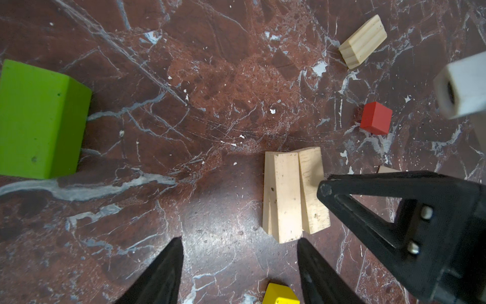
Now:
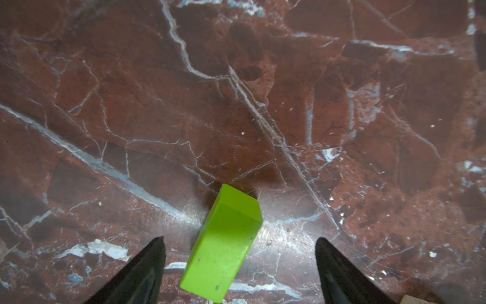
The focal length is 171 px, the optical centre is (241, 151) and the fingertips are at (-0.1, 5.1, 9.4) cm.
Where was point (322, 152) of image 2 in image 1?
[145, 36]
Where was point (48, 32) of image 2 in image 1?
out of view
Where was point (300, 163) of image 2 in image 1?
[126, 48]
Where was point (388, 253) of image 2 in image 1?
[239, 118]
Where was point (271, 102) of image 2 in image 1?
out of view
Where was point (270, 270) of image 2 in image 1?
[132, 163]
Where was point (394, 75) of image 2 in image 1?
out of view
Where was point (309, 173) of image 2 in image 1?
[139, 57]
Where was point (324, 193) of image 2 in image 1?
[161, 73]
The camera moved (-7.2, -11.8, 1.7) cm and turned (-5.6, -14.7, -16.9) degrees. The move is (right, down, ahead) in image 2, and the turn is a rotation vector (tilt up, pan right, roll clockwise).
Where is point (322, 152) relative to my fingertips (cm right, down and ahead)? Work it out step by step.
Same point in image 1: (145, 36)
Lens distortion: small
With the camera's turn undone = (145, 36) rotated by (5.6, 14.7, 16.9) degrees = (229, 4)
Parallax in y = 4 - 152 = -148 px
Pixels from centre = 4 - 151 = -147 px
Depth = (focal length × move down - pixels from centre × move ahead) / parallax = (171 × (-11.8) - (-147) × 1.7) / (-148) = (-2017.8 - (-249.9)) / (-148) = -1767.9 / (-148) = 11.9 cm
Right of the camera = (x - centre x) × depth / focal length = (322 - 241) × 11.9 / 171 = 5.6 cm
Down from the camera = (y - centre y) × depth / focal length = (152 - 151) × 11.9 / 171 = 0.1 cm
Offset = (right, down, depth) - fingertips = (5.6, 0.1, 11.9) - (-0.1, 5.1, 9.4) = (5.7, -5.0, 2.5) cm
Would the fingertips close on that exact spot? no
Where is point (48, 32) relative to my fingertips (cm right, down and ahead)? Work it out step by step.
Same point in image 1: out of view, so can't triangulate
Depth by eye ≈ 11.0 cm
Right of the camera ≈ -12.5 cm
Down from the camera ≈ -7.2 cm
Offset = (right, down, depth) - fingertips = (-12.5, -7.2, 11.0) - (-0.1, 5.1, 9.4) = (-12.4, -12.3, 1.6) cm
Would the fingertips close on that exact spot? no
